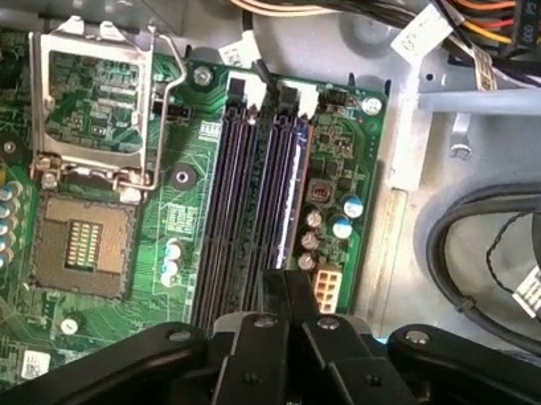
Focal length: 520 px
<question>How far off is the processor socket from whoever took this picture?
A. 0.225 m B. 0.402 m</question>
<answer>A</answer>
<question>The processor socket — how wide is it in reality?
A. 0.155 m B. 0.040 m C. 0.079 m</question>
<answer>B</answer>
